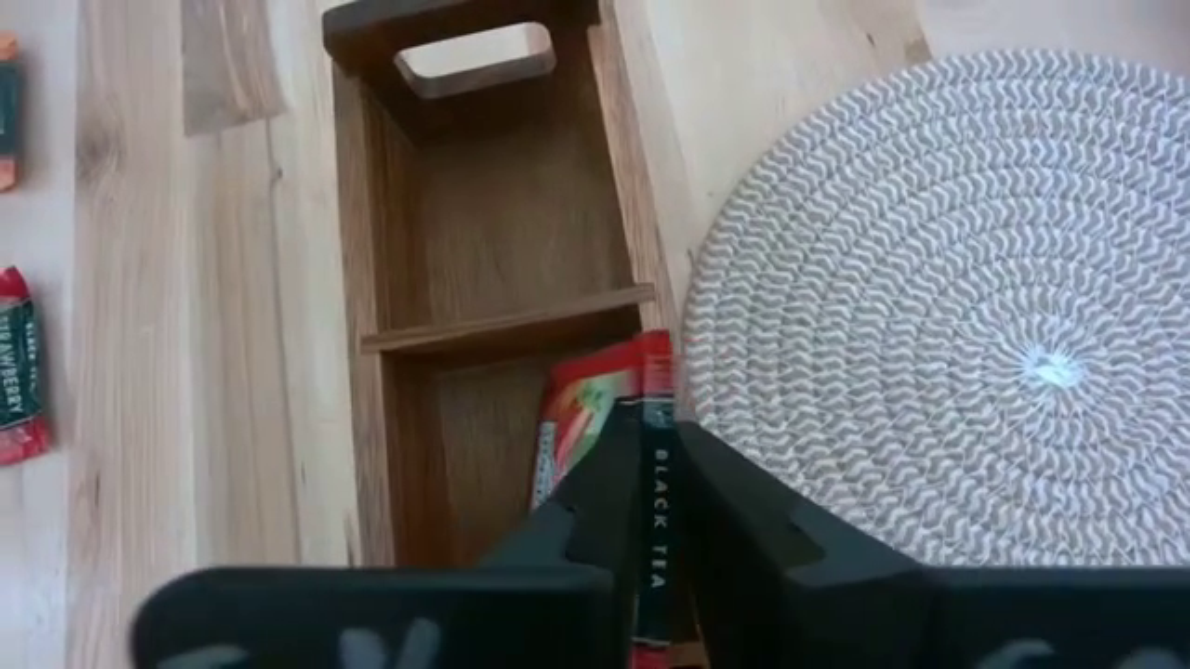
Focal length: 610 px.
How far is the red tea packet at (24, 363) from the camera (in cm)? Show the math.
Physical size ≈ 6.2 cm
Edge pixels: (24, 281), (24, 459)
Apparent size = 459 - 281 = 178 px
Depth = focal length · physical size / apparent size = 610 · 6.2 / 178 = 21.2 cm
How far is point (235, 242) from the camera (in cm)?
20.9
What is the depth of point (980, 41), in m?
0.20
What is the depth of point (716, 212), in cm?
19.3
